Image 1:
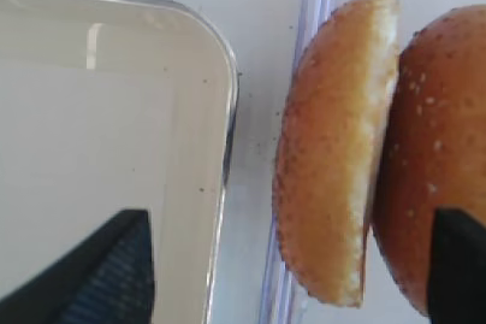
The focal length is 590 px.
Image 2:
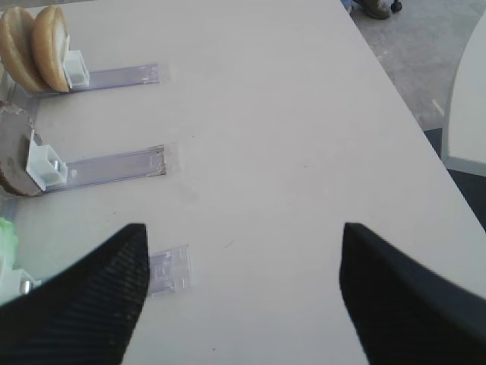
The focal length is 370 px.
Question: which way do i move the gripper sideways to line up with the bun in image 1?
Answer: right

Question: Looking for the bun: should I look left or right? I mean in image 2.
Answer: left

